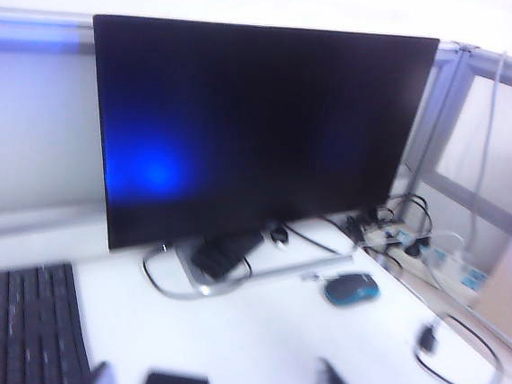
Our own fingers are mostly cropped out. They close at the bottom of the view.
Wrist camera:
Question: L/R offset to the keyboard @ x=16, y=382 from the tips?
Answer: Best guess: 4.3cm left.

